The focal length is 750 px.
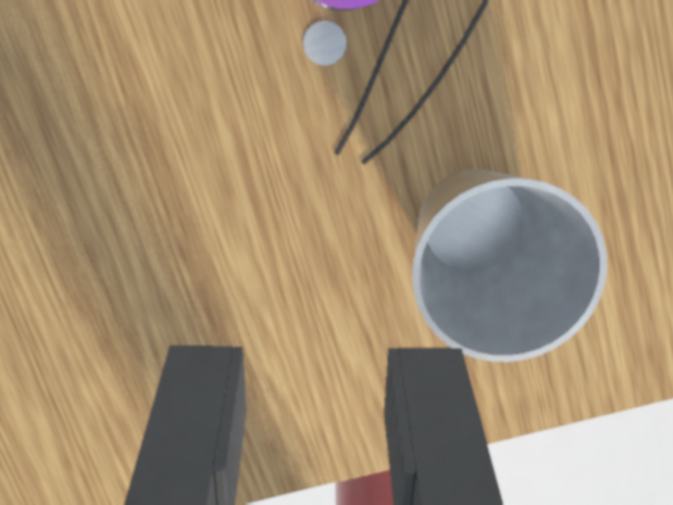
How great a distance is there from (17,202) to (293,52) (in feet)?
0.589

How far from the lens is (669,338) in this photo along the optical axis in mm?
453

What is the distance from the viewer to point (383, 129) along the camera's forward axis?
16.28 inches

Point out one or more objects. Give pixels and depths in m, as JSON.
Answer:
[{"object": "cup", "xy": [505, 265], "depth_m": 0.427}, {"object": "coin", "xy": [324, 42], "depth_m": 0.397}]

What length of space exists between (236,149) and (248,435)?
0.594ft

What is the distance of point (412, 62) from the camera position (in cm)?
40.3

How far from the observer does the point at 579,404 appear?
1.527 feet

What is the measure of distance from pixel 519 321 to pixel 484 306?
0.024 m

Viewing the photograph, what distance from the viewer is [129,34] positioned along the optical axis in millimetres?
397

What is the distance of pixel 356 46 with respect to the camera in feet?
1.313

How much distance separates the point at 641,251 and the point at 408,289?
13.5 cm

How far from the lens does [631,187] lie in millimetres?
425

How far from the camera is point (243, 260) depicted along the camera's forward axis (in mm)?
435

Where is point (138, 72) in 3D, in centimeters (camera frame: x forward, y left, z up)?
(40.2, 10.8, 9.8)

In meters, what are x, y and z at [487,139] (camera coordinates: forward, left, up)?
(0.416, -0.083, 0.062)
